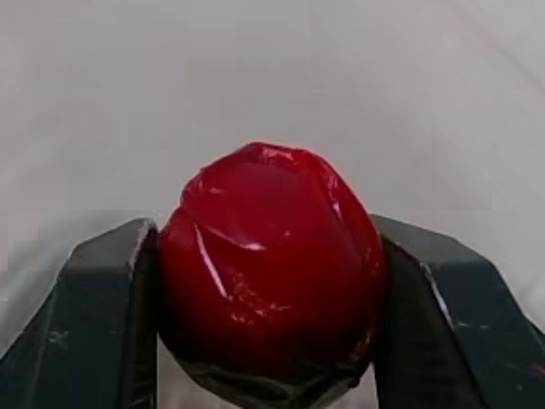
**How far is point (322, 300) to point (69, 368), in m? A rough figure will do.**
about 0.03 meters

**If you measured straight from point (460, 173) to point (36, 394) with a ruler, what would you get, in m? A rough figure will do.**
about 0.24 meters

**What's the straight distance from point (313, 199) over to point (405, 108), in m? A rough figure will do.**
about 0.21 meters

